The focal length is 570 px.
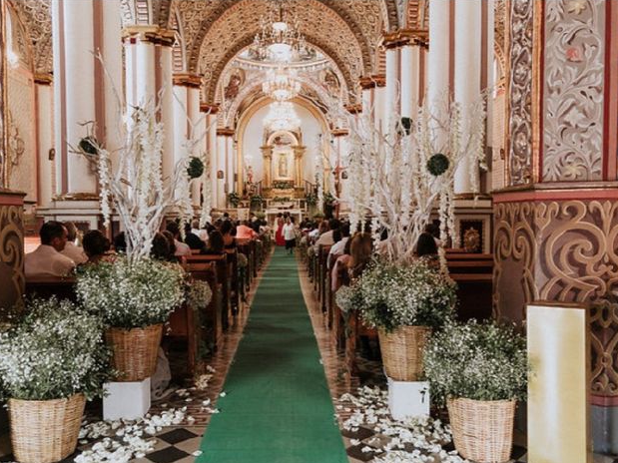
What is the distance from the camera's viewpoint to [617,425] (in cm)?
349

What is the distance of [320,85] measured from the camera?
90.5 ft

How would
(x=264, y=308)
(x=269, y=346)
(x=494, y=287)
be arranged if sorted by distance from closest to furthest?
(x=494, y=287)
(x=269, y=346)
(x=264, y=308)

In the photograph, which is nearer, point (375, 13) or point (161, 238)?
point (161, 238)

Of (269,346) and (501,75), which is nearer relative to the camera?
(269,346)

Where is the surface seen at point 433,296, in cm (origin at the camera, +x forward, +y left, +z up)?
(397, -87, -45)

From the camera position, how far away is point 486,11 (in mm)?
8469

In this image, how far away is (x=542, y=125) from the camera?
3.59m

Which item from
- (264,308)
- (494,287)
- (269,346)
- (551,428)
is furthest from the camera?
(264,308)

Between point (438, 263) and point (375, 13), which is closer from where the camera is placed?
point (438, 263)

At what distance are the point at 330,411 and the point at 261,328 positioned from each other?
304 cm

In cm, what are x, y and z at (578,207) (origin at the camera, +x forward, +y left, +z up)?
(348, -164, 15)

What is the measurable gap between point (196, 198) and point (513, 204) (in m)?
13.7

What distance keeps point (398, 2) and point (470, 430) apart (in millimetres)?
11192

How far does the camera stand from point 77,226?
7.48 metres

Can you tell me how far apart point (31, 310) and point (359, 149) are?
2582mm

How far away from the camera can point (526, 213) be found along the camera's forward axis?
3.71 meters

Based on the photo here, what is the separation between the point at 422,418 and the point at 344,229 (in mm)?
4412

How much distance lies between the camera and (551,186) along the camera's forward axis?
3517 mm

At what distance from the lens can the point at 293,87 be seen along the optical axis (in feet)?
75.5

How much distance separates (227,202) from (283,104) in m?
6.34

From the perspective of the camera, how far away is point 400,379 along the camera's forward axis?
403 cm

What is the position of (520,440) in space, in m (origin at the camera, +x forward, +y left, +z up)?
(3.61, -1.34, -1.32)
